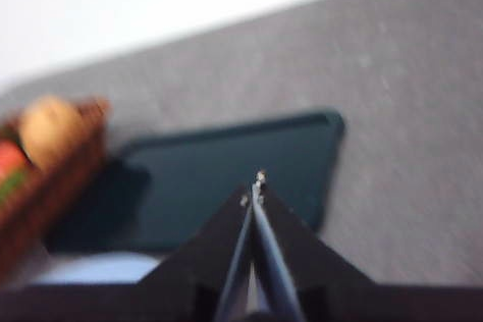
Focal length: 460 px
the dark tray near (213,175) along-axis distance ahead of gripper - 10.1 inches
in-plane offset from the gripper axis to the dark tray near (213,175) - Left 1.4 inches, down 5.5 inches
